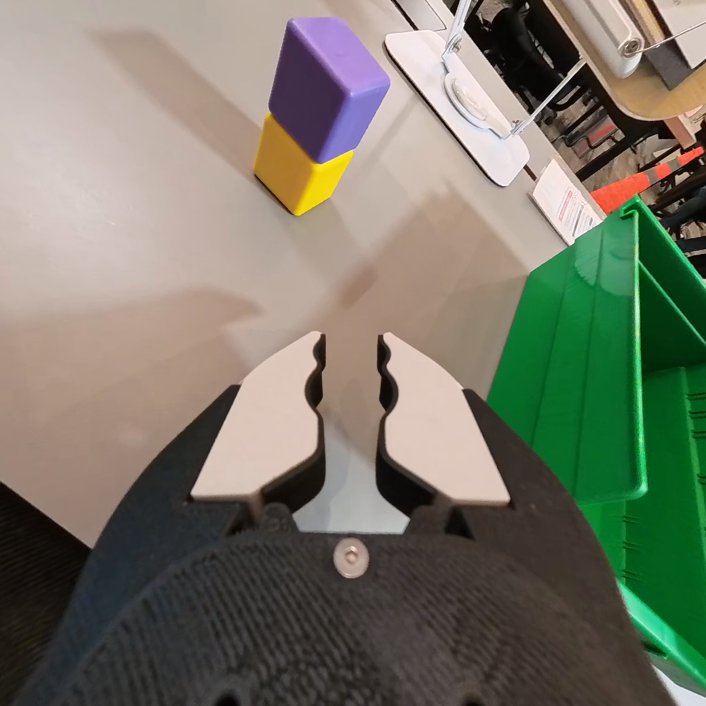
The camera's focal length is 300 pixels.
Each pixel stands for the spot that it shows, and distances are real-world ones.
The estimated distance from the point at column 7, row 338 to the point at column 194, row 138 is 15 cm.
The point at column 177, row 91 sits 19 cm from the camera.
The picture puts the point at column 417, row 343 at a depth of 22 cm.
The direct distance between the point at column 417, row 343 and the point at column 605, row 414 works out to 11 cm.
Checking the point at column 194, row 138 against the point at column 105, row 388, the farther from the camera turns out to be the point at column 194, row 138.
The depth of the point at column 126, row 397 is 13 cm.
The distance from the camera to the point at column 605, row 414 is 14 cm.
